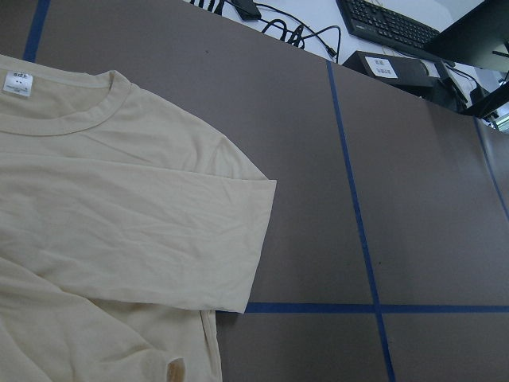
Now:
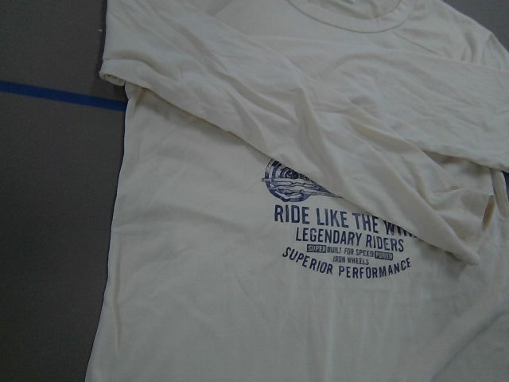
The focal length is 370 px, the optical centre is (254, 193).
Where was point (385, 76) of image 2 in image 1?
[53, 194]
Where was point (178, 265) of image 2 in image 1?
out of view
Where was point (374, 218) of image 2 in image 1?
out of view
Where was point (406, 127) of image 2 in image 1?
[70, 267]
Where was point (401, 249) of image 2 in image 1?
out of view
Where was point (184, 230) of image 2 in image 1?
out of view
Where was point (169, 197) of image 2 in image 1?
out of view
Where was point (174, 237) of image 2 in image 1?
out of view
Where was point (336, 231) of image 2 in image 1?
out of view
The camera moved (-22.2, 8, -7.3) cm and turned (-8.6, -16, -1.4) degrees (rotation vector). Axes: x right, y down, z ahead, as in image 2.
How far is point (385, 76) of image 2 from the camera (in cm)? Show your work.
Same point in image 1: (53, 194)
Lens distortion: small
Corrected for the turn = (53, 194) rotated by (8.6, 16, 1.4) degrees = (171, 137)
Disparity in x = 171 - 385 = -214 px
Pixels from centre = 171 - 254 = -83 px
Depth = (focal length · move right - pixels from centre · move ahead) / disparity = (370 · (-22.2) - (-83) · (-7.3)) / (-214) = (-8214 - 605.9) / (-214) = -8819.9 / (-214) = 41.2 cm
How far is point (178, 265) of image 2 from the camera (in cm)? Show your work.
Same point in image 1: out of view, so can't triangulate
Estimated depth ≈ 30.4 cm
